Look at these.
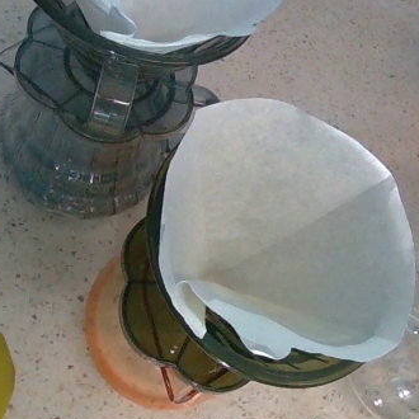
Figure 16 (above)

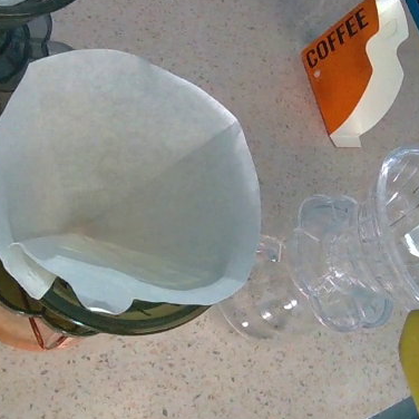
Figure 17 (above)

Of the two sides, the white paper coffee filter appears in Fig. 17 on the left.
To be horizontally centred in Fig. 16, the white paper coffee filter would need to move left.
